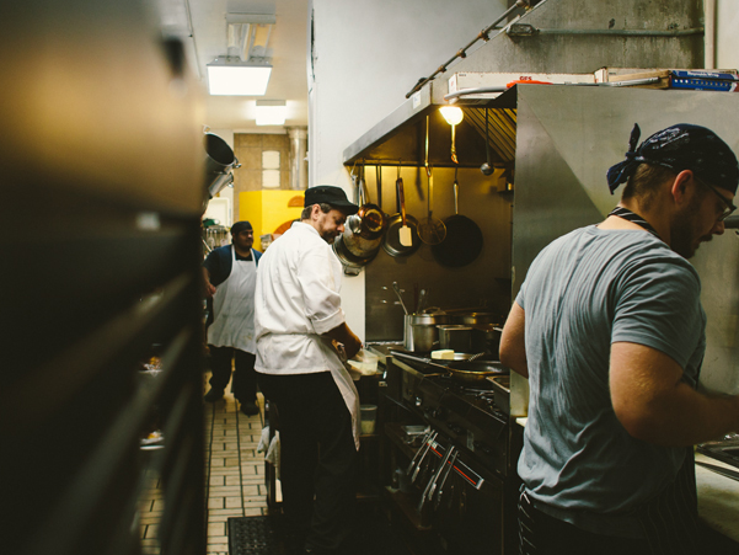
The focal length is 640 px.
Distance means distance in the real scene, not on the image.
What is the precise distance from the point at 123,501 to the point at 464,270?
4195 mm

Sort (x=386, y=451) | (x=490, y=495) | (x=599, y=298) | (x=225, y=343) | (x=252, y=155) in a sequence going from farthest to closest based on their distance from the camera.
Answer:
1. (x=252, y=155)
2. (x=225, y=343)
3. (x=386, y=451)
4. (x=490, y=495)
5. (x=599, y=298)

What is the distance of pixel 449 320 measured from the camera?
3809 mm

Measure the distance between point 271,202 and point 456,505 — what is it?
5.79m

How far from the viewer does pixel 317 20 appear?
14.4 feet

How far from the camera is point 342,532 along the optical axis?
283 centimetres

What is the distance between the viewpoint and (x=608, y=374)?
1437 millimetres

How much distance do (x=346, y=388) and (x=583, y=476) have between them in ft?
4.98

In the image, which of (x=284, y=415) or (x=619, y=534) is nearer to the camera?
(x=619, y=534)

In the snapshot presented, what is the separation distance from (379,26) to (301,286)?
2507 mm

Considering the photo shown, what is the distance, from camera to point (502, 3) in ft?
15.6

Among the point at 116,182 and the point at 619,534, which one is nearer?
the point at 116,182

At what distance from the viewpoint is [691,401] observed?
135 centimetres

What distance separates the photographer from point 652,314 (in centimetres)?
132

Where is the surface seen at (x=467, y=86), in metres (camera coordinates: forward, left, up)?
(2.43, -0.37, 0.72)

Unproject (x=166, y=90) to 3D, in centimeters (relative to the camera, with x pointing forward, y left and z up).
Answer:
(58, 19, 17)

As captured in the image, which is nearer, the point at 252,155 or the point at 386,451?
the point at 386,451

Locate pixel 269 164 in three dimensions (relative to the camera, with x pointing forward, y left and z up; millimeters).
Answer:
(11248, 1791, 2027)

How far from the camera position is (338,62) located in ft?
14.5

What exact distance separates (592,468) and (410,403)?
5.70ft

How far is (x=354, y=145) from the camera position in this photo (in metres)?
3.95

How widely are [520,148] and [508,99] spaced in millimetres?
206

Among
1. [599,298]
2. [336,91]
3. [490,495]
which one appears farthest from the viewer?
[336,91]
